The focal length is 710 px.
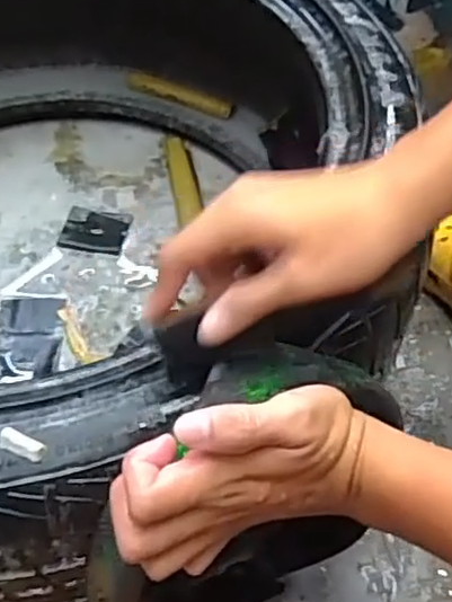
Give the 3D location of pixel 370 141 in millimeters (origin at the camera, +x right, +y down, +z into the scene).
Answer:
(104, -117, 521)

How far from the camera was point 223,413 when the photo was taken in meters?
0.306

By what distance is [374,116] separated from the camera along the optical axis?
0.538m

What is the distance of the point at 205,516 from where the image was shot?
320 millimetres

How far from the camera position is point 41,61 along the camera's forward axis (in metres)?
0.894

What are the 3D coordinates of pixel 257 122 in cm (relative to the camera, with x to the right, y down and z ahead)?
(3.6, -21.7, 85.6)

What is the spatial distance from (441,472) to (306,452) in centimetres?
6.0

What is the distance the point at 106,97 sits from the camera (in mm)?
866

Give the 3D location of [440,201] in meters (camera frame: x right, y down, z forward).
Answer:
(0.097, -0.046, 0.328)

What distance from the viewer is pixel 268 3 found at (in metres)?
0.632

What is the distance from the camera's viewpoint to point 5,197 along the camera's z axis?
32.05 inches

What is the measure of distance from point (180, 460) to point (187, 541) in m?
0.040

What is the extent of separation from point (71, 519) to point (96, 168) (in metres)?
0.556

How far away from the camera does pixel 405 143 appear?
354 mm

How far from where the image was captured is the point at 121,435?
0.376 m

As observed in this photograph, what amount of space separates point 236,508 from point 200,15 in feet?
1.886
